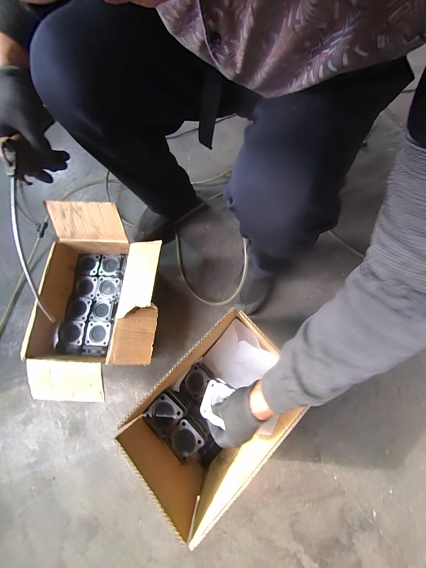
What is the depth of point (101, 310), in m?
0.616
